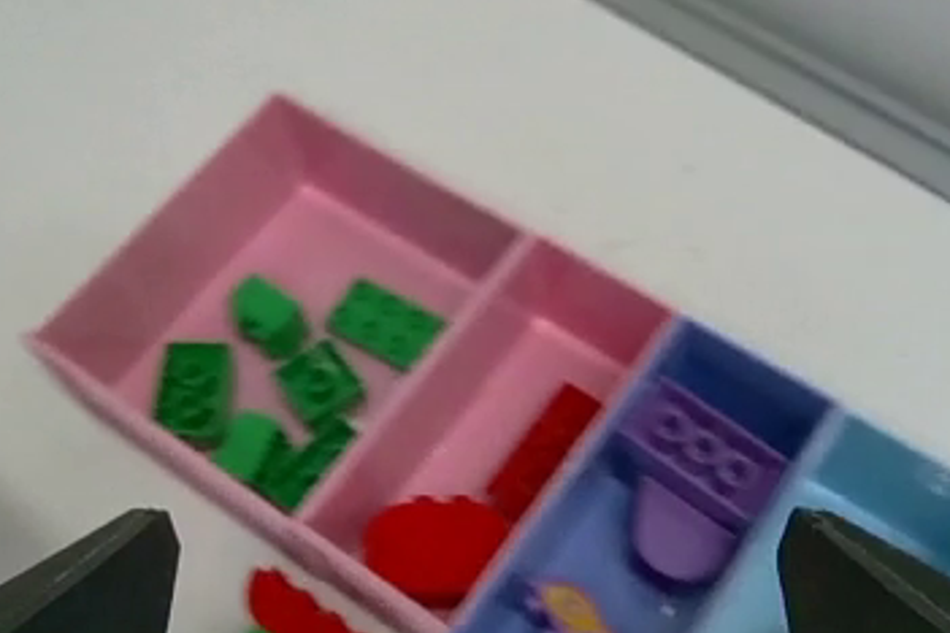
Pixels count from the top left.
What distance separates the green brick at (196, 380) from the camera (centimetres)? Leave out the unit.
49.7
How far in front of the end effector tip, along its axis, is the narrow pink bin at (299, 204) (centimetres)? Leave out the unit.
35.4
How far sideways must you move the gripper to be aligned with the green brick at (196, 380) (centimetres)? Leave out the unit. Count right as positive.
-13.5
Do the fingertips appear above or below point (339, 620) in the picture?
above
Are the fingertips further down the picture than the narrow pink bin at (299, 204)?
yes
